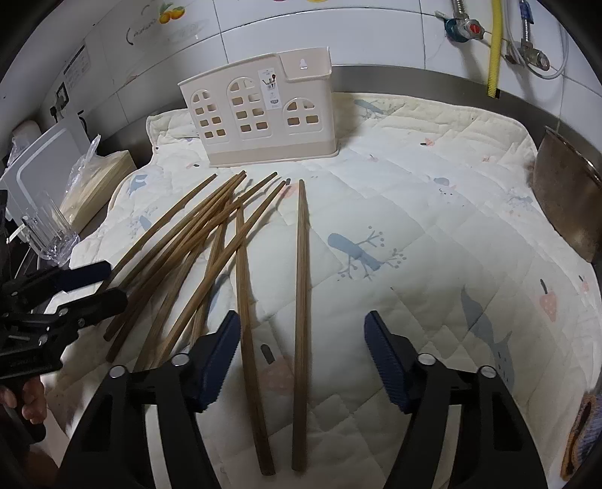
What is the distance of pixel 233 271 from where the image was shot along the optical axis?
17.1 cm

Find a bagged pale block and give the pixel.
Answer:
(94, 184)

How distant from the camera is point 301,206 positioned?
0.671 ft

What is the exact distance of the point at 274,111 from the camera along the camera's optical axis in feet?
0.75

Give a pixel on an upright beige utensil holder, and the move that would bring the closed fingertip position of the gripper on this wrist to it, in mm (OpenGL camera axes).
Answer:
(260, 120), offset (-49, 198, -112)

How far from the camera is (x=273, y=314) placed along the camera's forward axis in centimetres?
14.3

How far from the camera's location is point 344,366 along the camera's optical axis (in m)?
0.11

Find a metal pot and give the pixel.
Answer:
(564,211)

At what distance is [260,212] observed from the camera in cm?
20.5

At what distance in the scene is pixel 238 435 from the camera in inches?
3.69

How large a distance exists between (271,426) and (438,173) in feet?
0.93

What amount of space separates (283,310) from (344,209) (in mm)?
106

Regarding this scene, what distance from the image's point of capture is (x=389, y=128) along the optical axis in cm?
29.2

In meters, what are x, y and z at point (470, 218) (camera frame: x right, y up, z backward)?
(0.157, 0.034, -0.169)

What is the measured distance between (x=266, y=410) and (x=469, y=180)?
0.967ft

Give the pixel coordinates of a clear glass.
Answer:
(49,233)

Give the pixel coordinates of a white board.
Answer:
[41, 162]

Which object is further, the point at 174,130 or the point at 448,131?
the point at 174,130

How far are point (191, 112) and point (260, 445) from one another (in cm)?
35.2

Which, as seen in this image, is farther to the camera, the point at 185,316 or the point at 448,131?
the point at 448,131

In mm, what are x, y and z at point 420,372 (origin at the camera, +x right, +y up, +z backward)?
(43, -42, -67)

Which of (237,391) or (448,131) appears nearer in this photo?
(237,391)
